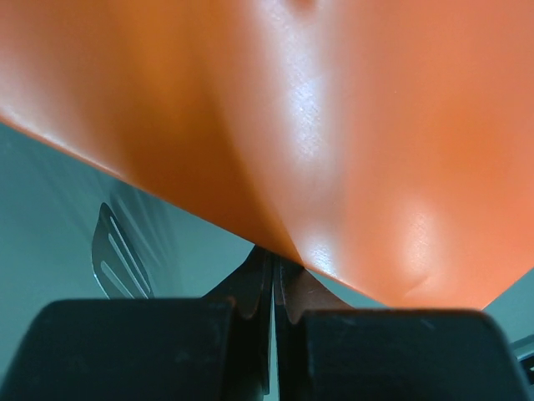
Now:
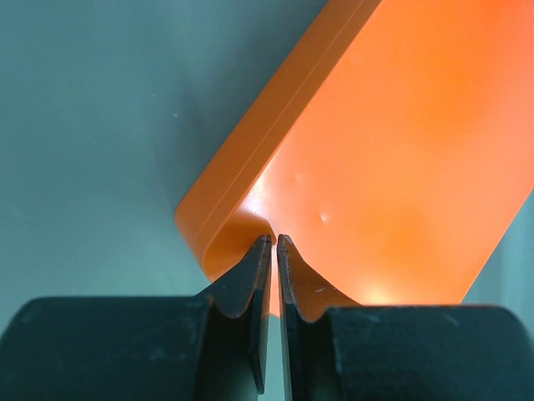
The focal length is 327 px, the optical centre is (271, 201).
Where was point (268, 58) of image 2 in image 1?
out of view
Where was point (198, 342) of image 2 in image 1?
on the gripper
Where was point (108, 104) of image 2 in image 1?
out of view
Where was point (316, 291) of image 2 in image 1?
on the gripper
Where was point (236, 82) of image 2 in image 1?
out of view
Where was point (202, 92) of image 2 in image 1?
out of view
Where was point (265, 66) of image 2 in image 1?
out of view
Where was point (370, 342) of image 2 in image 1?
on the gripper
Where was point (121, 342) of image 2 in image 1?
on the gripper
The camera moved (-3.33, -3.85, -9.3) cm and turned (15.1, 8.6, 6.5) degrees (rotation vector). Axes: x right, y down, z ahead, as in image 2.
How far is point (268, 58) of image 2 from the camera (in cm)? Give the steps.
Same point in image 1: out of view, so can't triangulate
Depth by eye ≈ 19.8 cm
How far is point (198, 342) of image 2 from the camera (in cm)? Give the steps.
Same point in image 1: it moves with the camera, so can't triangulate
Depth by eye ≈ 3.5 cm
